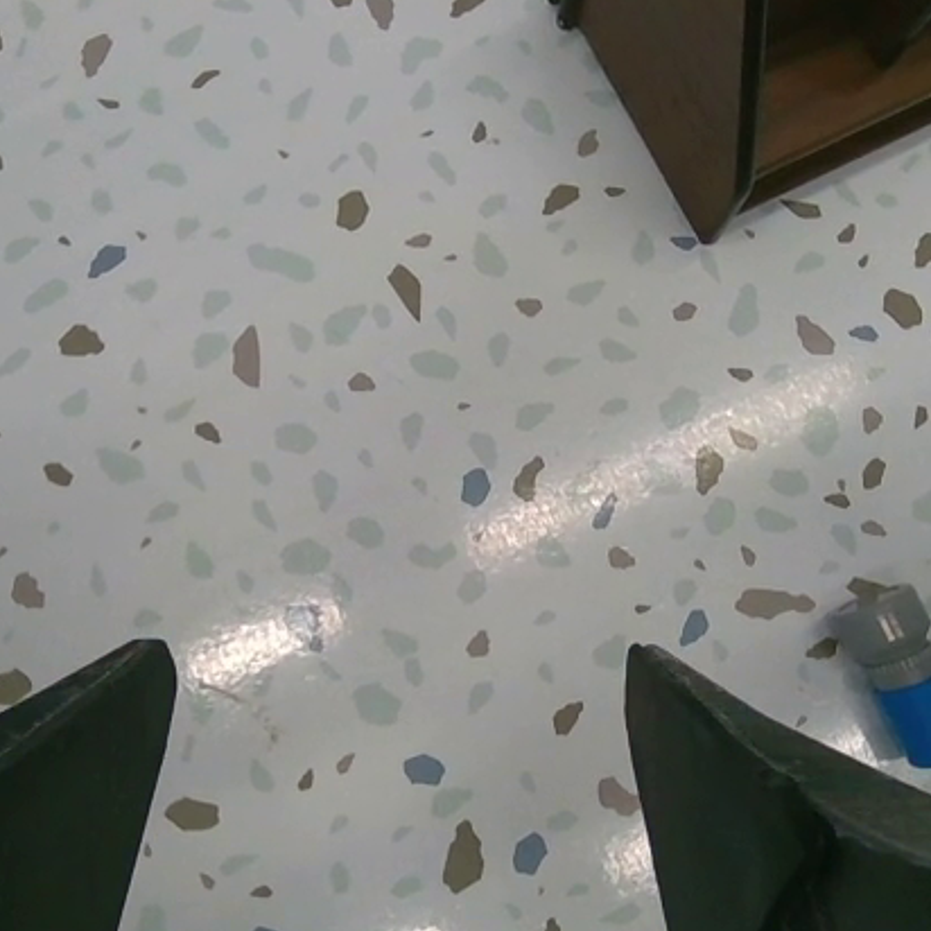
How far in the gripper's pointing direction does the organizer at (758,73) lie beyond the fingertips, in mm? 228 millimeters
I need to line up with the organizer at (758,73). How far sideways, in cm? Right by 11.7 centimeters
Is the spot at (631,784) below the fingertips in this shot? Yes
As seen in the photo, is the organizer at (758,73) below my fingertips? No
